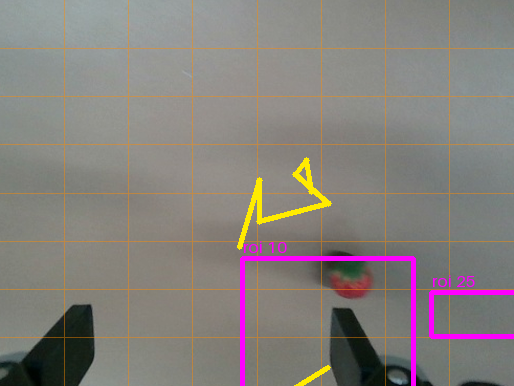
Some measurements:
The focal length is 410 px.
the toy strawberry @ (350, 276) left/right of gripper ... right
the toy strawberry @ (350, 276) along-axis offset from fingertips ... 13.6 centimeters
